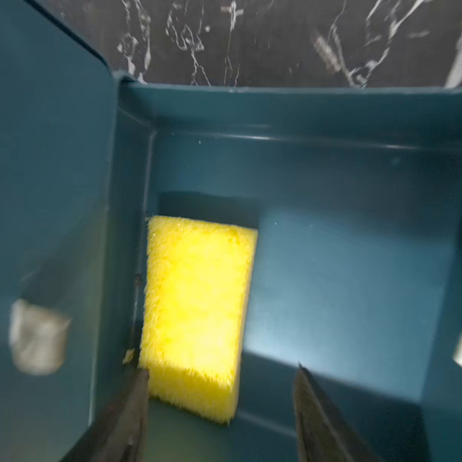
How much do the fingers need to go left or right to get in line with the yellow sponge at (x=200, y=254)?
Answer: Close to 1.4cm left.
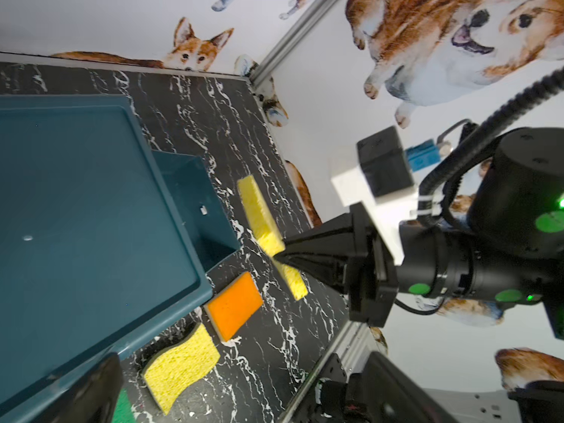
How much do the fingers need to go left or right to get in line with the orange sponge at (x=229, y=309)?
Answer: Close to 2.9cm left.
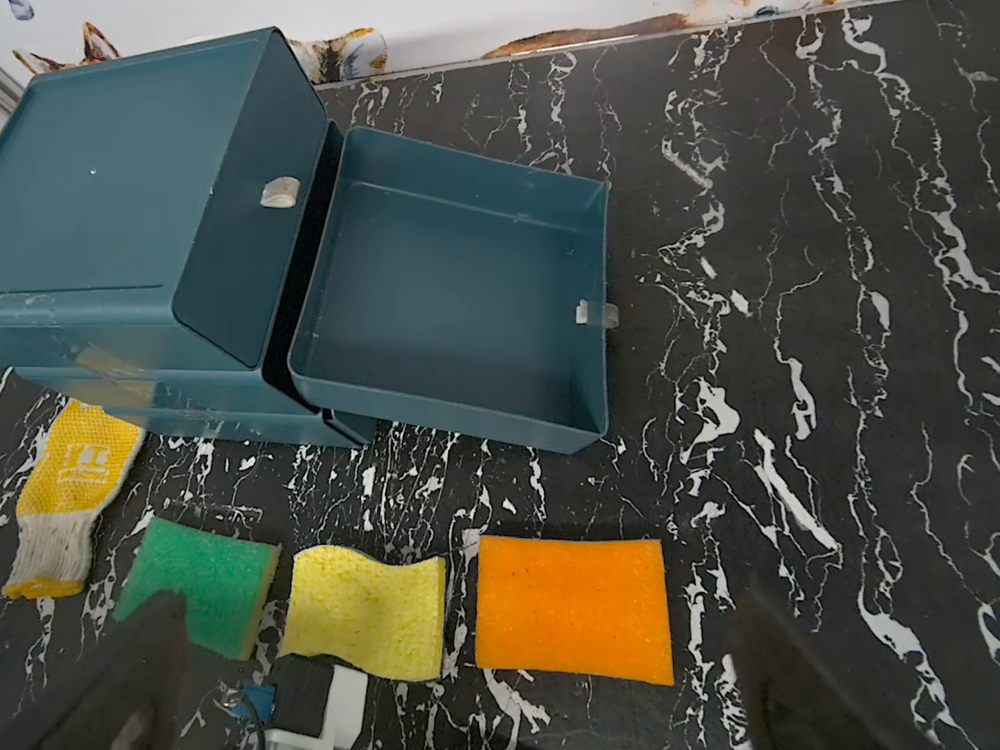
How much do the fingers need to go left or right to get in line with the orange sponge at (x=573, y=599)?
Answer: Close to 6.6cm right.
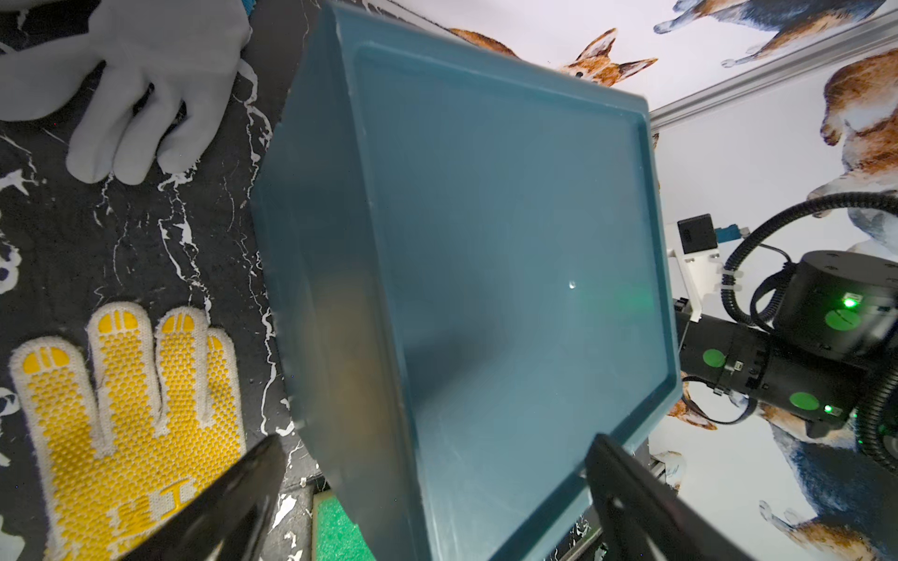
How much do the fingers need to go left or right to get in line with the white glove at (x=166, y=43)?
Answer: Close to 18.9cm left.
